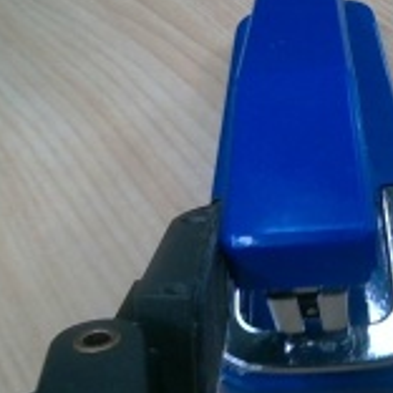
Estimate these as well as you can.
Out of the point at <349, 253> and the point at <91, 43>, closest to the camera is the point at <349, 253>.
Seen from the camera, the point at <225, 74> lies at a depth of 19.6 cm.
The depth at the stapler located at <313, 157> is 8.1 cm.
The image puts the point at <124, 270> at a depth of 15.8 cm.
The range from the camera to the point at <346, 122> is 8.5 cm.
